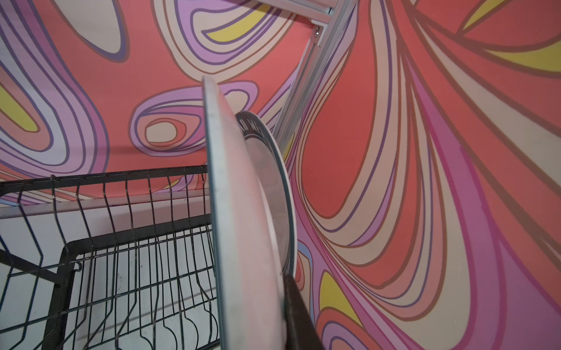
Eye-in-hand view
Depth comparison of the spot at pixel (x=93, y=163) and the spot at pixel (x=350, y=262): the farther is the spot at pixel (x=93, y=163).
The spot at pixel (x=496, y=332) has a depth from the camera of 17.0 cm.
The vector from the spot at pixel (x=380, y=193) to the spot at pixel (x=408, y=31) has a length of 18.4 cm.
